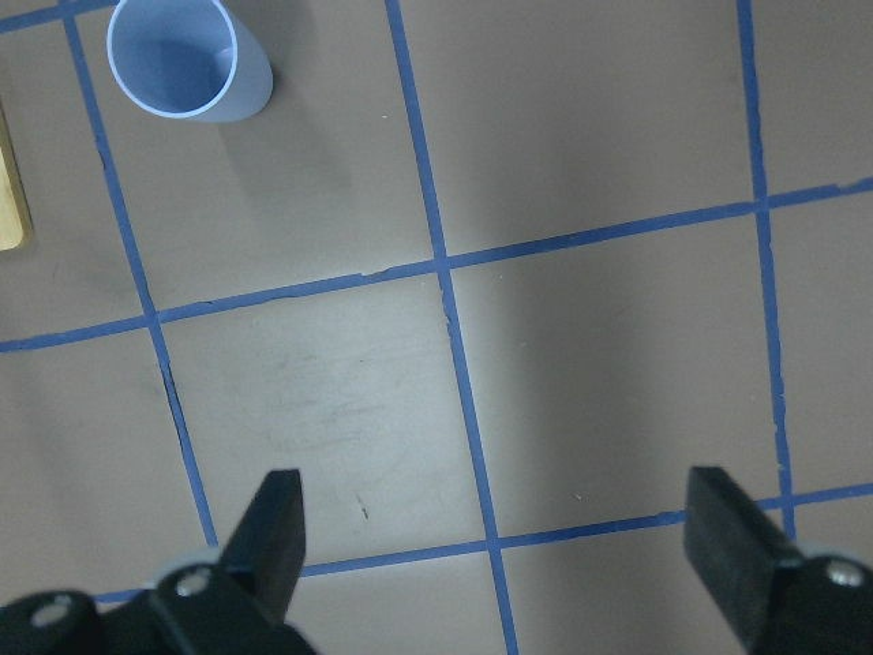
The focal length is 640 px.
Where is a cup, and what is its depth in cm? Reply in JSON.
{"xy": [186, 60], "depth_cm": 45.3}
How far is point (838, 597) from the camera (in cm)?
9.3
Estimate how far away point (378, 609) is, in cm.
55.9
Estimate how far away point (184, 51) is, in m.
0.448
